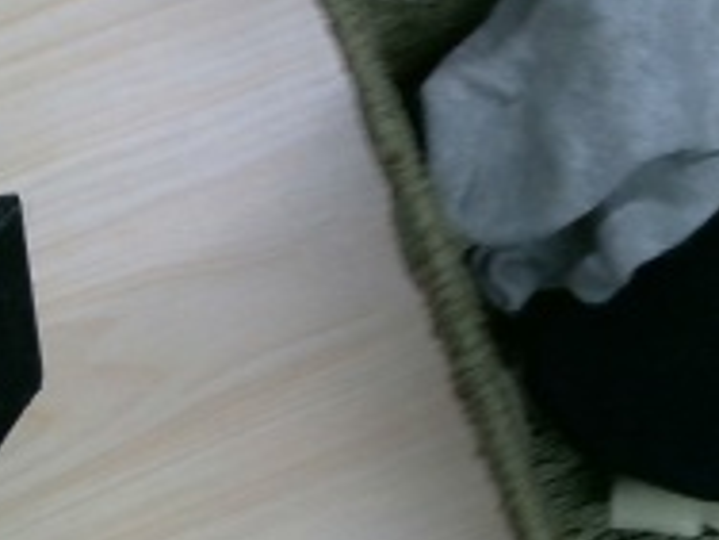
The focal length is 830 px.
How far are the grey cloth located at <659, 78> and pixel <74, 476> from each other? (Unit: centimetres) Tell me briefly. Just about 21.1 cm.
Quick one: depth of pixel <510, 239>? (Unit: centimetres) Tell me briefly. About 18.8 cm from the camera.
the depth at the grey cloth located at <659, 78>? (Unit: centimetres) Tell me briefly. That's 17.3 cm.
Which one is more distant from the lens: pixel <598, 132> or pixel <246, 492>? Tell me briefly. That's pixel <246, 492>.
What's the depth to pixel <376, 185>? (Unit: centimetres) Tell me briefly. Close to 26.6 cm.
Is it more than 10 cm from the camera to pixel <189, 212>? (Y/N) Y
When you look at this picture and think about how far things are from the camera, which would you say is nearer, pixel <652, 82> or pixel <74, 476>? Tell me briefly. Should be pixel <652, 82>.
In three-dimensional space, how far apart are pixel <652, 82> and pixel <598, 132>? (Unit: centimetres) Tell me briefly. Estimated: 1.5 cm.
